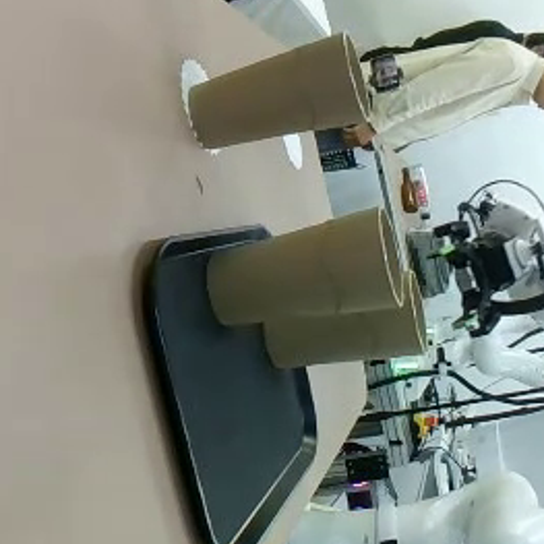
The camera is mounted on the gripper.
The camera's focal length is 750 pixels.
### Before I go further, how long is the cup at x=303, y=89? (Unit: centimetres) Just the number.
16.6

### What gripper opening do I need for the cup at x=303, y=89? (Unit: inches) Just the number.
2.7

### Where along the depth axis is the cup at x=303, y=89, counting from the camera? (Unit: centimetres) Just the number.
63.7

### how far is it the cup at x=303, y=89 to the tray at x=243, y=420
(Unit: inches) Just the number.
11.7

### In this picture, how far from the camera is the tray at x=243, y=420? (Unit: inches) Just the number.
26.1

